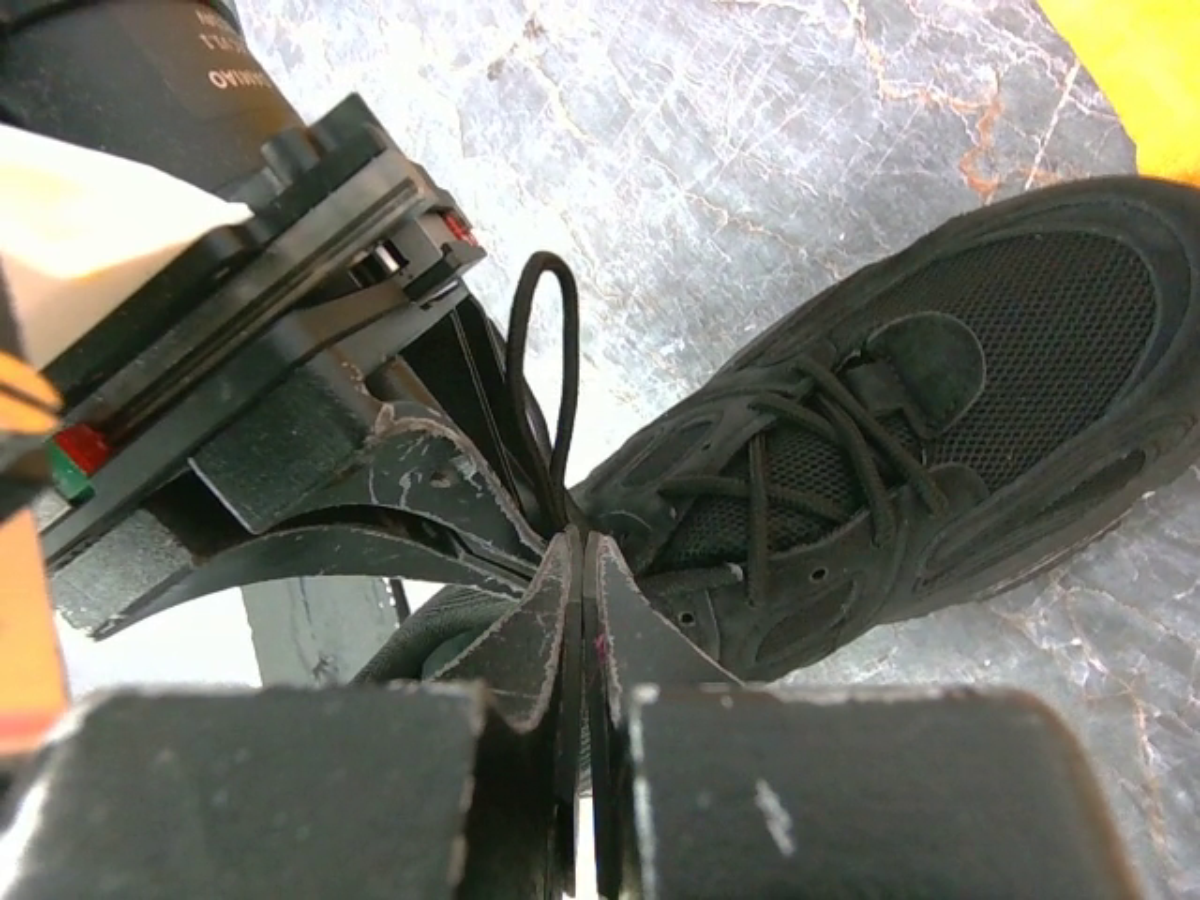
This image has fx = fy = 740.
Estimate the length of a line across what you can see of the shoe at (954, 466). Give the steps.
Actual size ≈ 9.6 cm
Edge pixels: (849, 277), (1018, 582)
Apparent size = √((1018 - 849)² + (582 - 277)²) = 349 px
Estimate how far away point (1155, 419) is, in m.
0.162
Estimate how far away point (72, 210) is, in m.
0.067
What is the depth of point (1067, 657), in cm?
21.1
